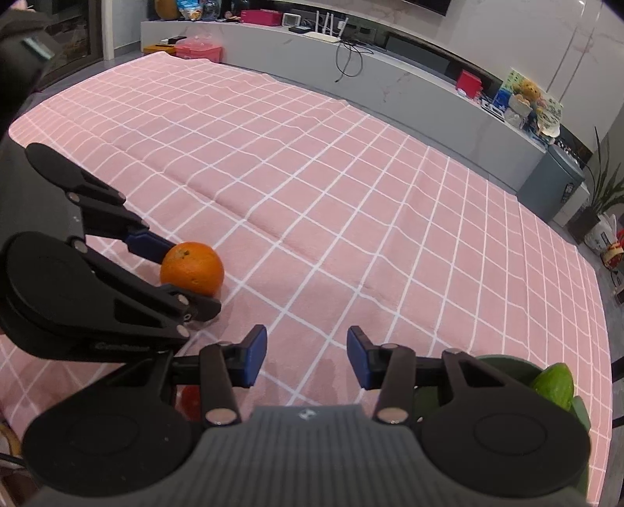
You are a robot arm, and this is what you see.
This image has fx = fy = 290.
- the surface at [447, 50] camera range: 46.6 inches
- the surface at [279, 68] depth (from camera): 57.9 inches
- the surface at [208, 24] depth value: 55.1 inches
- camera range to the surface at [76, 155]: 10.5 inches
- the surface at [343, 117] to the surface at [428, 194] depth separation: 3.3 inches
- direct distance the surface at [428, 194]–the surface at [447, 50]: 60.4 inches
